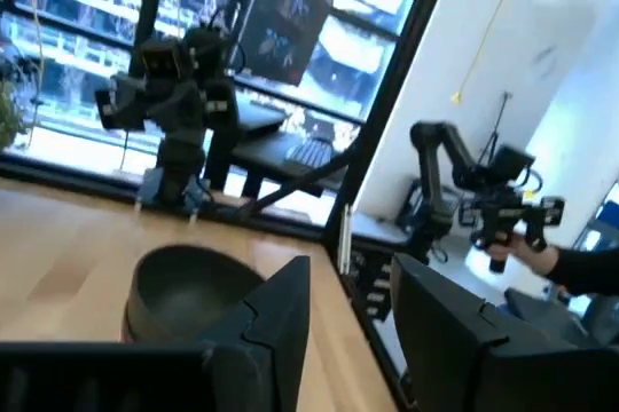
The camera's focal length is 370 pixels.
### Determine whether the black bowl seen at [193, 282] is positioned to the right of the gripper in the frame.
No

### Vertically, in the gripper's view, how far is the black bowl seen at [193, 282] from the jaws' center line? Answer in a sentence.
In the gripper frame, the vertical correction needed to align with the black bowl seen at [193, 282] is 15.3 cm down.

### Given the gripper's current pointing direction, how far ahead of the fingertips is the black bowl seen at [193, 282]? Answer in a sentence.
Looking down the gripper's axis, the fingertips are behind the black bowl seen at [193, 282] by 25.0 cm.

